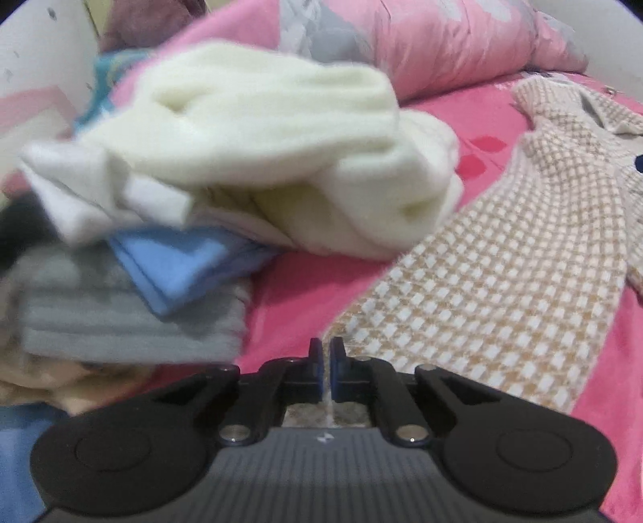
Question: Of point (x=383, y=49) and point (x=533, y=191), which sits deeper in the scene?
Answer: Given point (x=383, y=49) and point (x=533, y=191), the farther one from the lens is point (x=383, y=49).

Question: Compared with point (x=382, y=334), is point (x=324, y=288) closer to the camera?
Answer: no

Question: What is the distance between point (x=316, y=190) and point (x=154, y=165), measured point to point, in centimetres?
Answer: Going straight from point (x=316, y=190) to point (x=154, y=165) covers 11.4 cm.

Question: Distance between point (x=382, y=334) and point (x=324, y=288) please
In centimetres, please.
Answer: A string stretched from point (x=382, y=334) to point (x=324, y=288) would measure 6.7 cm.

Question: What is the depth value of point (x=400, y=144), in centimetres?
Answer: Point (x=400, y=144) sits 18.6 cm from the camera.

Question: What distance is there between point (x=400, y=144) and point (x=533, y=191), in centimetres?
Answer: The vector from point (x=400, y=144) to point (x=533, y=191) has a length of 12.6 cm.

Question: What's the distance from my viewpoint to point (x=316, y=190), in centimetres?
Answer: The distance from the camera to point (x=316, y=190) is 20.3 cm.

